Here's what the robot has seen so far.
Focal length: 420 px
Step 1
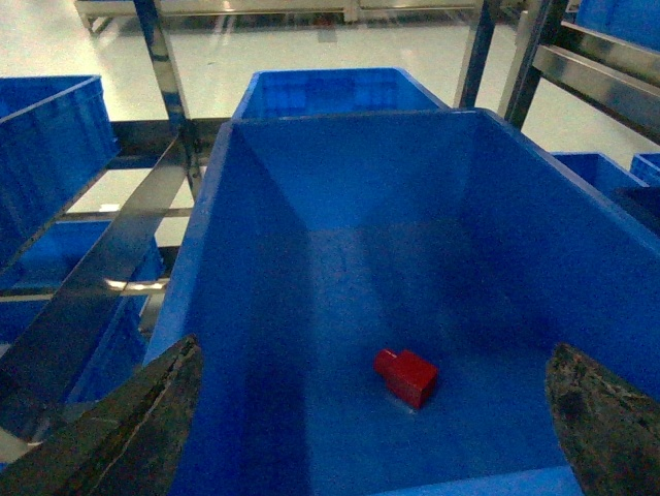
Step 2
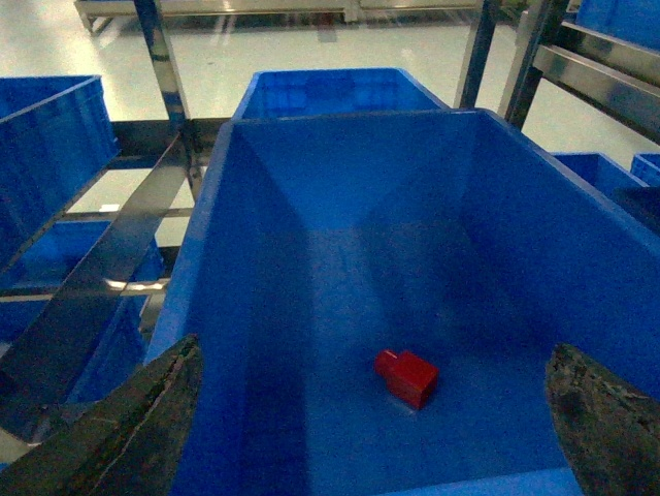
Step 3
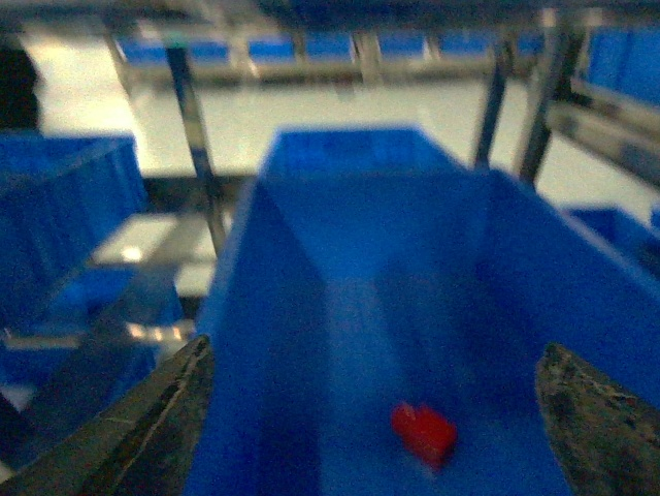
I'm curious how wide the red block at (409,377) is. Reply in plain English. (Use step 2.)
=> I'd estimate 2.3 in.
